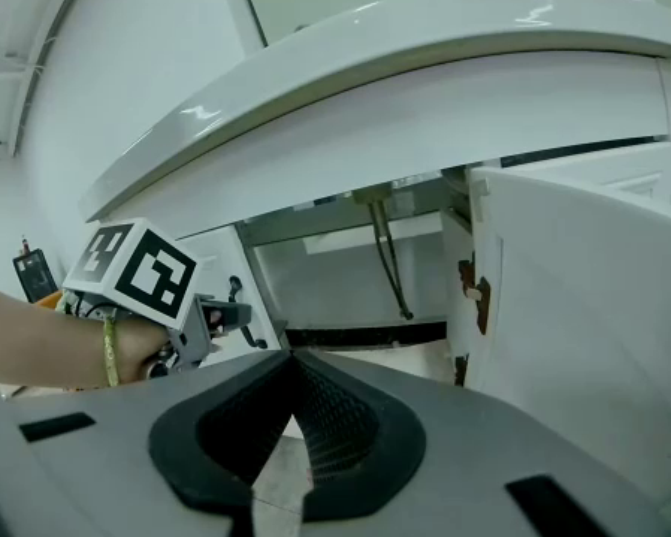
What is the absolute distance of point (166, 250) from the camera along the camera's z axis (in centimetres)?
14.0

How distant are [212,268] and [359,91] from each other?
0.285 m

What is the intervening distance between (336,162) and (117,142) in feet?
4.297

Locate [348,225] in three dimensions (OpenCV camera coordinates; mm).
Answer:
(44, -134, 697)

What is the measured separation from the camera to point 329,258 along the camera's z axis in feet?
2.538

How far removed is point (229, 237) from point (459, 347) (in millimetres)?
423

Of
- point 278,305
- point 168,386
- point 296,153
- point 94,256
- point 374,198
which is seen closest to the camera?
point 168,386

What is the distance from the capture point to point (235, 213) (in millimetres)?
242

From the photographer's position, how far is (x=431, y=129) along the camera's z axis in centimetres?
17.4

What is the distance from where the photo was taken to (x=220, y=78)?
0.464 ft

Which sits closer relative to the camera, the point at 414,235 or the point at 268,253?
the point at 414,235

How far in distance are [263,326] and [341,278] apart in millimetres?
511

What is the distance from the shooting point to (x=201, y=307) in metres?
0.172

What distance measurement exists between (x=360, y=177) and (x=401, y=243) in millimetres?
502

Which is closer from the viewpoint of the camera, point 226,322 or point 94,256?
point 94,256

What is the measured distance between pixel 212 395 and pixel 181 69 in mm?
1048

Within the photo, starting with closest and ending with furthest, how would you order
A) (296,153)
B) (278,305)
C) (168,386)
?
1. (168,386)
2. (296,153)
3. (278,305)

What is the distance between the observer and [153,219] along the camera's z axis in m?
0.270

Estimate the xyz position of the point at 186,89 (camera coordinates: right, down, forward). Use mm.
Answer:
(-535, -666, 558)

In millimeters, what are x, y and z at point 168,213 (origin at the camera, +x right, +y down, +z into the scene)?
(-239, -76, 260)

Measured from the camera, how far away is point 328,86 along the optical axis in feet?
0.507

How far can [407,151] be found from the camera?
186mm

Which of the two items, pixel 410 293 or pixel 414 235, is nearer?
pixel 414 235
